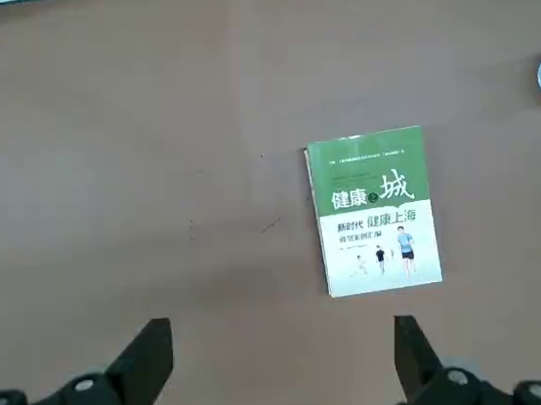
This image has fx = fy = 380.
Lining the jaws up with the book near x=369, y=184 requires a translation of 10.2 centimeters right and 0.8 centimeters up.
The gripper's remaining advance to be level with the book near x=369, y=184 is 42.4 centimeters.
